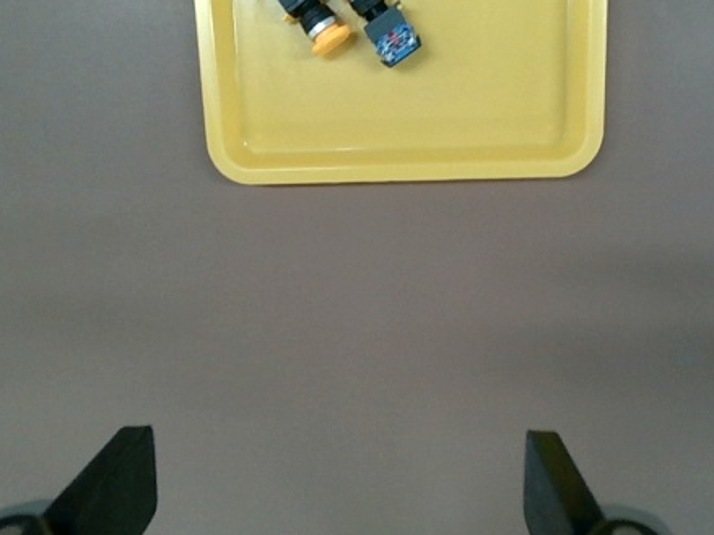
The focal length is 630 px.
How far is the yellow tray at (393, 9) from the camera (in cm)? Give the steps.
True size ≈ 33.4 cm
Endpoints: (197, 15), (605, 3)
Size in the image = sqrt((605 - 197)^2 + (15 - 3)^2) = 408 px
Distance from the camera = focal length * true size / size in the image = 630 * 33.4 / 408 = 51.6 cm
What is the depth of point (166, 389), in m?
0.612
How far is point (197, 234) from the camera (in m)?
0.581
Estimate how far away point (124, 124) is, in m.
0.567
